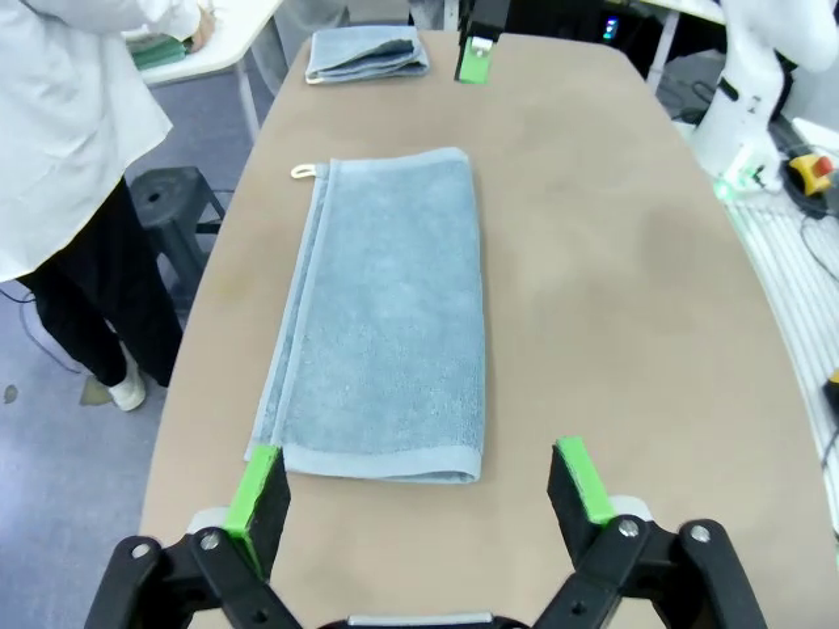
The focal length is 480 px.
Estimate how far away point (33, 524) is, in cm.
104.7
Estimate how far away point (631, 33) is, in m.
1.539
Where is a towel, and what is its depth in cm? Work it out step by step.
Position in the image: (379, 315)
Opposite edges: (286, 305), (483, 318)
Span in the image = sqrt((483 - 286)^2 + (318 - 305)^2) = 197 px
True span: about 17.5 cm
Distance from the camera = focal length * true span / span in the image = 480 * 17.5 / 197 = 42.6 cm
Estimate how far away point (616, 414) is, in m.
0.358
